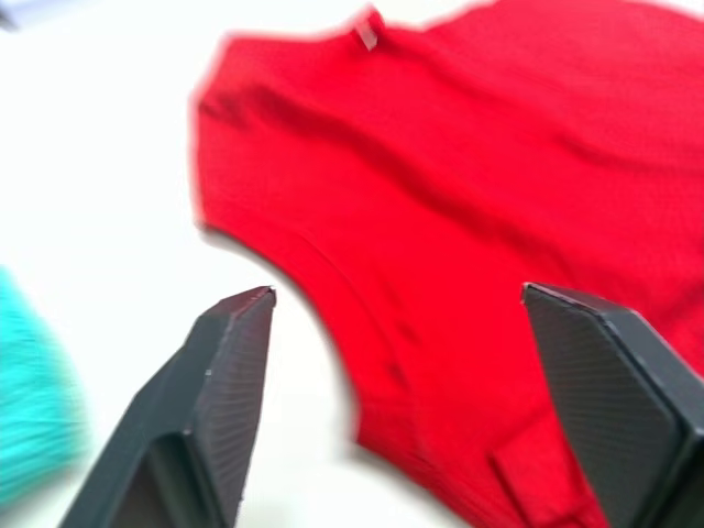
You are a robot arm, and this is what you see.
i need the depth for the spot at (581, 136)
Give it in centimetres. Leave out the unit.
23.8
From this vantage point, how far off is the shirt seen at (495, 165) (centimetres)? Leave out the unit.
22.3
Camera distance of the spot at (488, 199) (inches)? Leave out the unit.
8.1
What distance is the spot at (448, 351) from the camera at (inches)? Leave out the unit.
6.3
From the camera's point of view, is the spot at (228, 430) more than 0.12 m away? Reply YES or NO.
NO.
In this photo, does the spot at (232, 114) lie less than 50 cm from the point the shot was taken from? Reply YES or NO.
YES.
